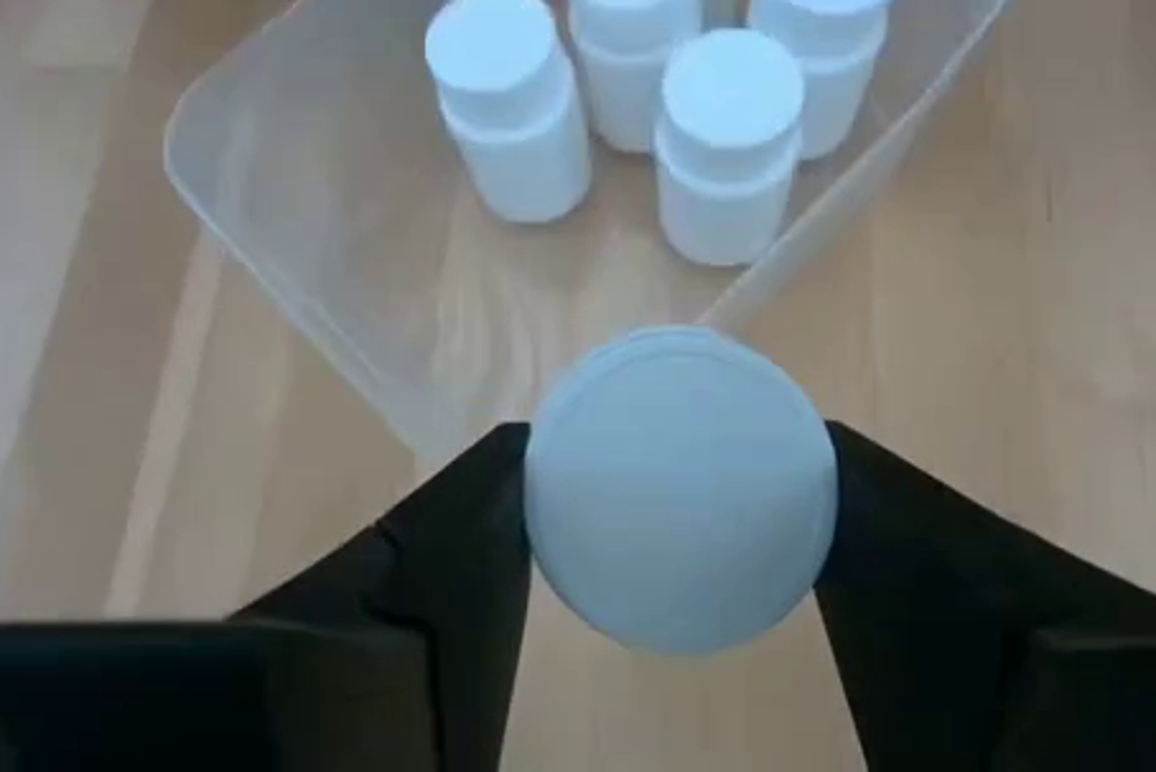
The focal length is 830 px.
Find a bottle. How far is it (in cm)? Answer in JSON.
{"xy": [495, 54], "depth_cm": 21.9}
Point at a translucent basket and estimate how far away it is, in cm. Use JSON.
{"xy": [449, 301], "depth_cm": 27.4}
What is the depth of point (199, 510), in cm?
25.8
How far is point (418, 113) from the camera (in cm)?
30.2
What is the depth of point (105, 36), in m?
0.336
